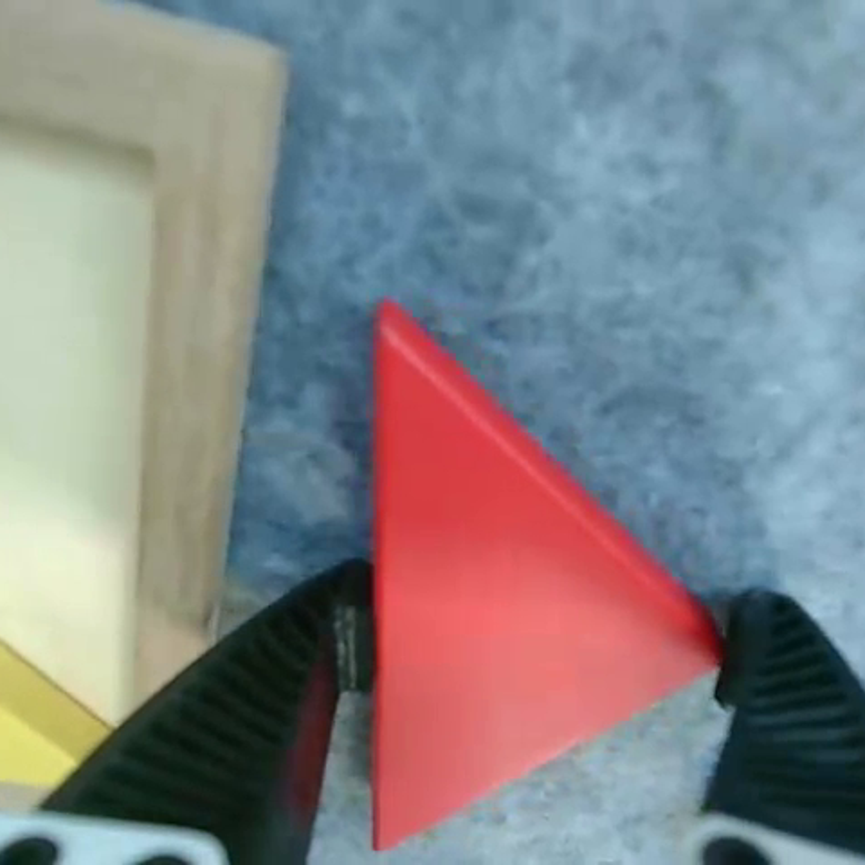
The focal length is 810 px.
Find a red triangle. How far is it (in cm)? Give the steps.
Location: (530, 629)
Endpoints: (374, 574), (668, 576)
Size in the image = √((668 - 374)² + (576 - 574)²) = 294 px
Actual size ≈ 3.8 cm
Distance = focal length × actual size / size in the image = 810 × 3.8 / 294 = 10.5 cm
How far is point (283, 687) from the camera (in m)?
0.093
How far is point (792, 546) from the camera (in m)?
0.108
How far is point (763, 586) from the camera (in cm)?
11.2
